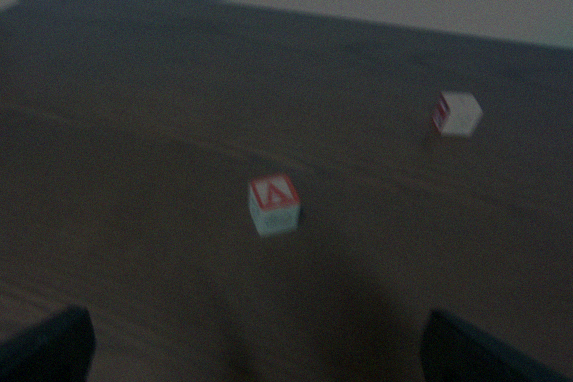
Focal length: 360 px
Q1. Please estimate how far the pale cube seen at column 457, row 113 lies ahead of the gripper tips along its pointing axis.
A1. ~26.7 centimetres

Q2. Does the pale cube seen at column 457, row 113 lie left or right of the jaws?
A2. right

